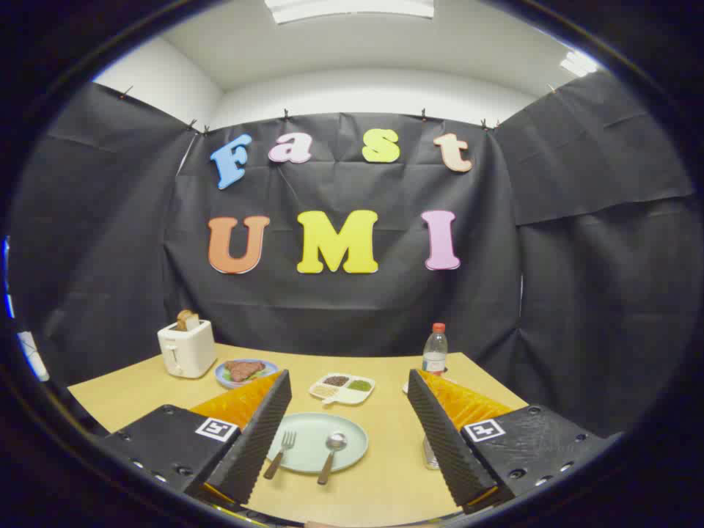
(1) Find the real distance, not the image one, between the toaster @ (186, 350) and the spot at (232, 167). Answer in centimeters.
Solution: ~101.6 cm
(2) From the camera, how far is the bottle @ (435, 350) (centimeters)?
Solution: ~51.3 cm
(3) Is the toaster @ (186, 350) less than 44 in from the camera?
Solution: yes
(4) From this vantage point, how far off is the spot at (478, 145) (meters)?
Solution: ~1.045 m
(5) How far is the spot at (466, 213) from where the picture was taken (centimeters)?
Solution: ~102.5 cm
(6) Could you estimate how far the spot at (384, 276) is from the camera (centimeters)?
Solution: ~102.4 cm
